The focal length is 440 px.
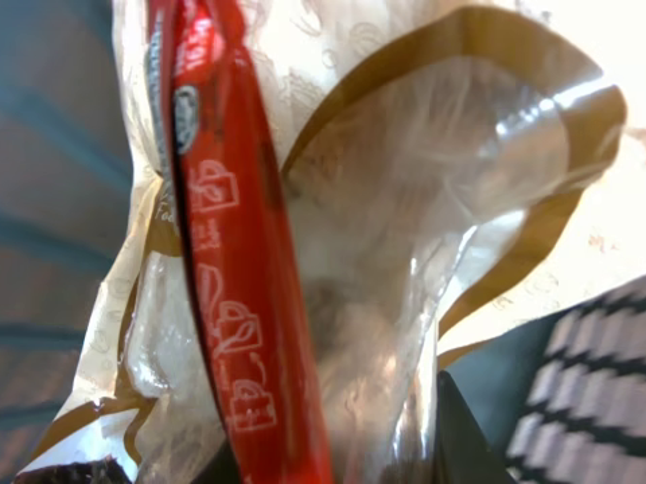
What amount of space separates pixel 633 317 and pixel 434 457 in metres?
0.227

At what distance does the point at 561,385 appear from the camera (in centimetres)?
25.7

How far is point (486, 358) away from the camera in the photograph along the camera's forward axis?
1.006 feet

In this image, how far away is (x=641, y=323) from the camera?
220mm

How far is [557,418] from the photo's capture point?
246mm

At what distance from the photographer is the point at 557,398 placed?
0.836ft

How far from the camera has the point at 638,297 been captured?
0.230 meters

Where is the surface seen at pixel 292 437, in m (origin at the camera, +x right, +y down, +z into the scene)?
(-0.004, 0.029, 0.066)

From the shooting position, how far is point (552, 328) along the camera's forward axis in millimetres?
296

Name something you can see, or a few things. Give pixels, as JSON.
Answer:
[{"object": "crinkled clear-and-gold snack packet", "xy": [357, 242]}]

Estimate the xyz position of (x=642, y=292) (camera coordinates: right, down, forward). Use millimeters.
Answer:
(176, 28, 230)

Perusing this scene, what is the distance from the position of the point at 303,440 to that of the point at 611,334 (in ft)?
0.789

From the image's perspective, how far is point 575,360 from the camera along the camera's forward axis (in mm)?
258

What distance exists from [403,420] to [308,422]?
0.051 feet

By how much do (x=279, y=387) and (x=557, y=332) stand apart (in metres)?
0.277
